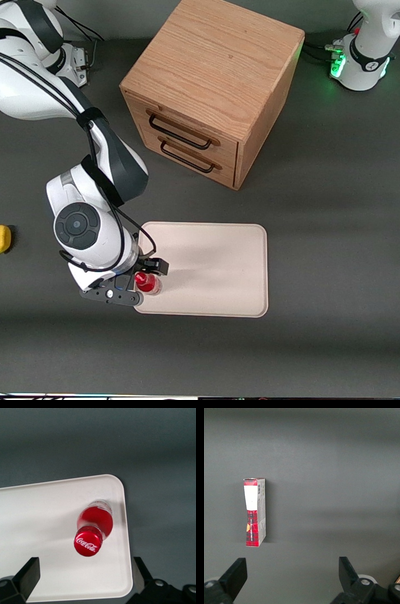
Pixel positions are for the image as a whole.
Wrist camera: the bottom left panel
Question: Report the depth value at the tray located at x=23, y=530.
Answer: 34.1 centimeters

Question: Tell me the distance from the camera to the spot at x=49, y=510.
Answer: 33.2 centimeters

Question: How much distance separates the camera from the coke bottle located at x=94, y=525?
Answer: 19.9 centimeters

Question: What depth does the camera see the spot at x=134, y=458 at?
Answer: 31.2 centimeters

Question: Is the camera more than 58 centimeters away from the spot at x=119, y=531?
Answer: no

